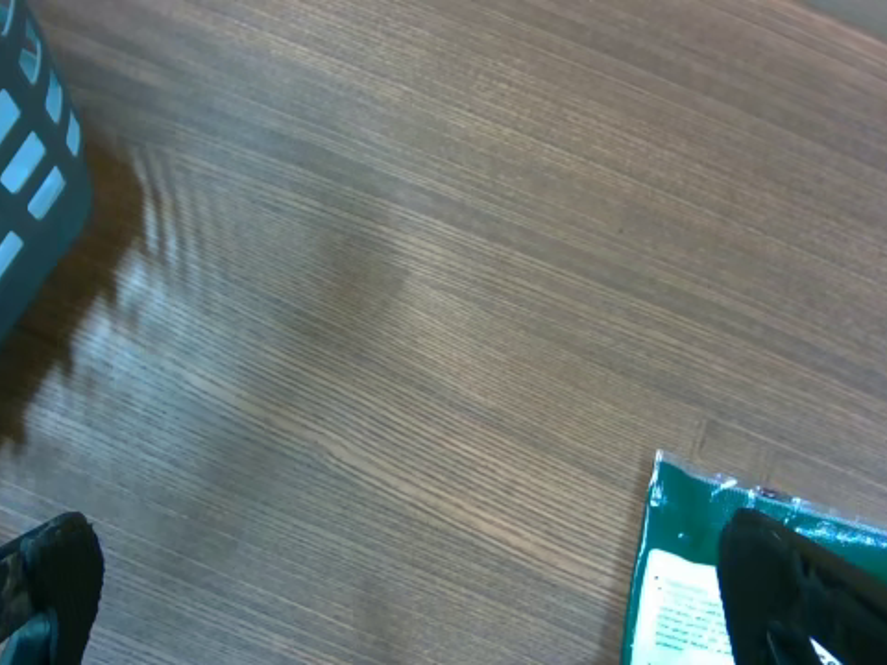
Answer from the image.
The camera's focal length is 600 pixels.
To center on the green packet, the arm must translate right.
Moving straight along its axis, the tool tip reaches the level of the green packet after 4.0in.
